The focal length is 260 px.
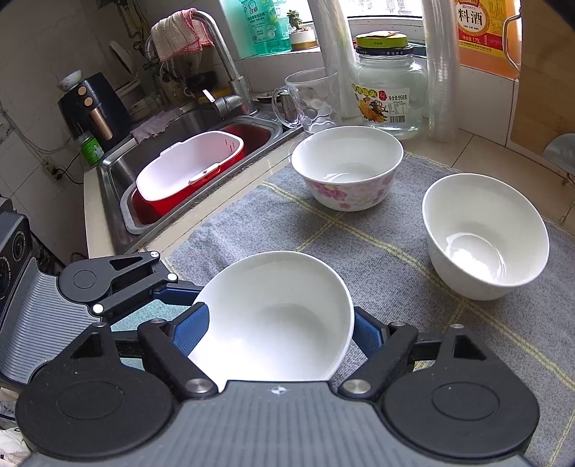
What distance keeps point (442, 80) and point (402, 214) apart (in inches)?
7.88

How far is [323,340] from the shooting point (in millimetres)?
135

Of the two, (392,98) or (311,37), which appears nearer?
(392,98)

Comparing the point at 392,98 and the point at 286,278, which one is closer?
the point at 286,278

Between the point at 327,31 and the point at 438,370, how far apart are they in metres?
0.43

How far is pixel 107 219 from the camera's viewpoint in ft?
1.35

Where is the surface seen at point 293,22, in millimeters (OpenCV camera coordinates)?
(34, -496, 441)

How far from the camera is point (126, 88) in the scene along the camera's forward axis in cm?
95.9

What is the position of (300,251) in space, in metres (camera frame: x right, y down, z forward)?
(0.020, 0.005, 0.244)

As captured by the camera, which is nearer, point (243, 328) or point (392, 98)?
point (243, 328)

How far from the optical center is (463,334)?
0.233 feet

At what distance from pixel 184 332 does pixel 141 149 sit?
2.758 ft

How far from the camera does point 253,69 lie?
0.60 meters

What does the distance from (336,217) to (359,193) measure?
4.7 cm

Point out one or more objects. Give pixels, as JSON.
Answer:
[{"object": "white colander", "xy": [186, 172]}]

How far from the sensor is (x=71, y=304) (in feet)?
0.42

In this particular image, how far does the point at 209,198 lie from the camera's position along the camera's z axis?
35.3 cm

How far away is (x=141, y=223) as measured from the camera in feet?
1.31
